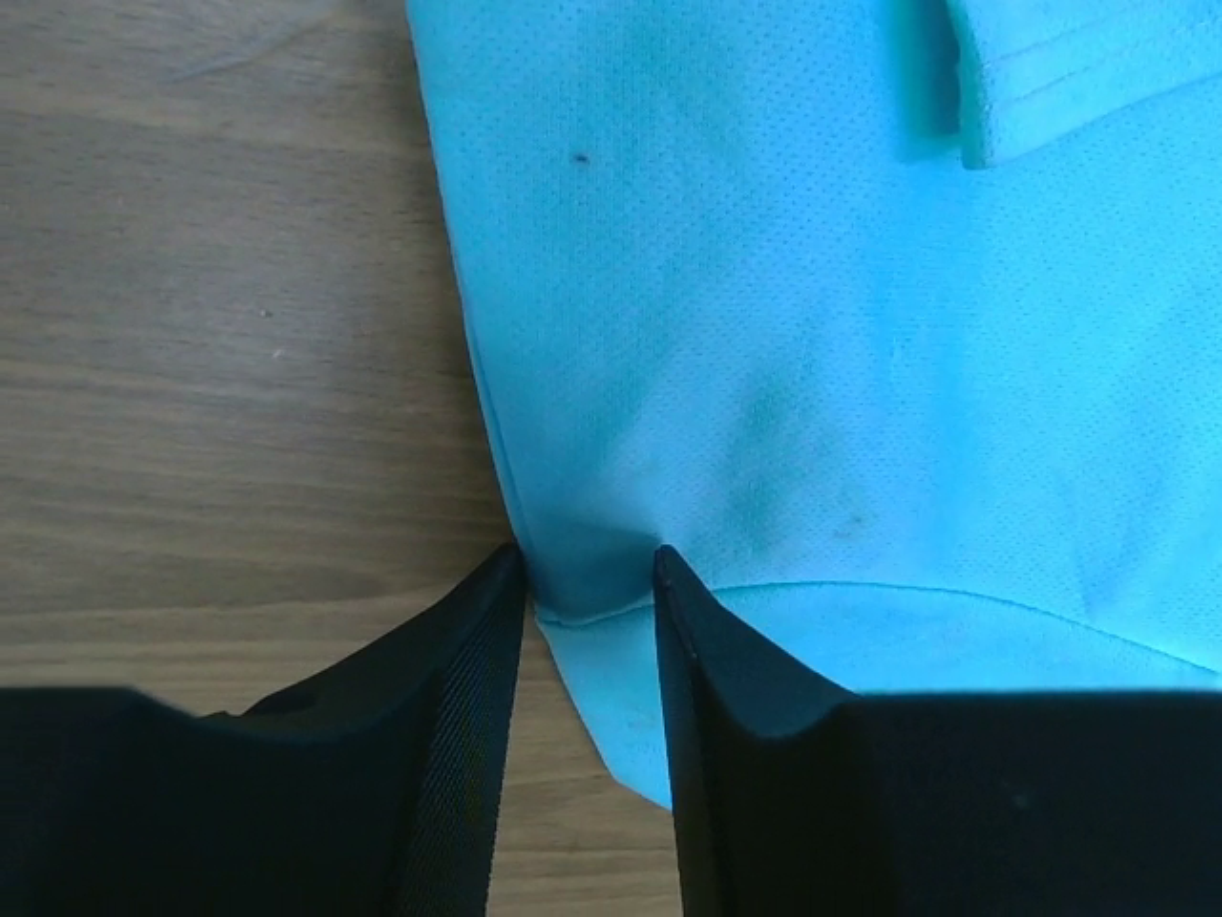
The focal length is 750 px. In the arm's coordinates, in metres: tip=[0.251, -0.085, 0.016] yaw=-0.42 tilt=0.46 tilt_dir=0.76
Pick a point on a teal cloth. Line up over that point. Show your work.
Teal cloth: at (898, 383)
Spot straight below the gripper: (584, 561)
Gap right in the image: about 0.060 m
Gap up in the image: about 0.035 m
Image right, in the arm's axes = (cos(yaw), sin(yaw)) = (cos(-0.42), sin(-0.42)) = (0.913, -0.408)
Image up, in the arm's axes = (-sin(yaw), cos(yaw)) = (0.408, 0.913)
Move = gap right * image right + gap up * image up = 0.060 * (0.913, -0.408) + 0.035 * (0.408, 0.913) = (0.069, 0.007) m
Goal = tip + move = (0.251, -0.085) + (0.069, 0.007) = (0.320, -0.078) m
Distance to move = sqrt(0.069^2 + 0.007^2) = 0.069 m
Lined up to begin with (within 0.02 m)? 0.069 >= 0.02, so no
